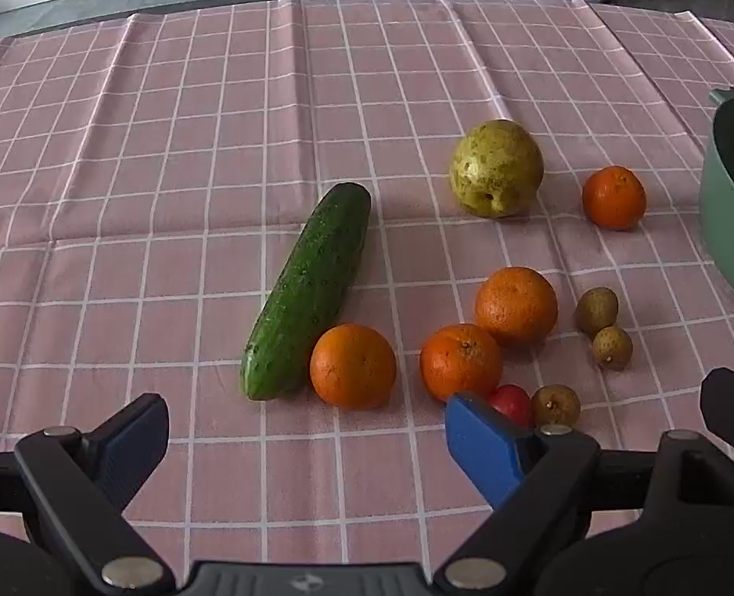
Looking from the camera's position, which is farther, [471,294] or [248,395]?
[471,294]

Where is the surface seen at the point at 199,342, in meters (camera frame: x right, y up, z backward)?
(-0.098, -0.027, -0.333)

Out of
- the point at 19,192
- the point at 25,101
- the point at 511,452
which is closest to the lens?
the point at 511,452

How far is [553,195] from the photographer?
1.340ft

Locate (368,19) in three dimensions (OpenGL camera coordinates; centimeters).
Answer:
(0.6, 28.7, -55.5)

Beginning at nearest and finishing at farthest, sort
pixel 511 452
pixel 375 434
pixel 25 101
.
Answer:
pixel 511 452 < pixel 375 434 < pixel 25 101

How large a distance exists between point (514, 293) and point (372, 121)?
21.3 cm

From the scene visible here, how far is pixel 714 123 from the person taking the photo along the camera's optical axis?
1.153ft

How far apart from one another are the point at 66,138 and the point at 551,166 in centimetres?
40.3

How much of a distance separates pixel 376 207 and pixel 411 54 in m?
0.208

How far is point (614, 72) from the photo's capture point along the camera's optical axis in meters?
0.522

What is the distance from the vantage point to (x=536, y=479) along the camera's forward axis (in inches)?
3.45

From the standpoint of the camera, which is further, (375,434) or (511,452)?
(375,434)

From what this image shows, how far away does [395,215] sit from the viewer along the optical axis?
39.4cm

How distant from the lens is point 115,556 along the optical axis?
0.205 ft

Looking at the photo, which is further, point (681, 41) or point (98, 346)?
point (681, 41)

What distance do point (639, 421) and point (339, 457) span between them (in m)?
0.174

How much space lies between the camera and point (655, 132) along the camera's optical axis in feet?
1.527

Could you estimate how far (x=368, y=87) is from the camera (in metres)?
0.482

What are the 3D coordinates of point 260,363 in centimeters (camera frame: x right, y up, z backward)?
(-5.4, -3.4, -29.5)

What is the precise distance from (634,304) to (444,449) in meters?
0.164

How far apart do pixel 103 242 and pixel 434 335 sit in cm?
23.3

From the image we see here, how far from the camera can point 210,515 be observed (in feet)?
0.902
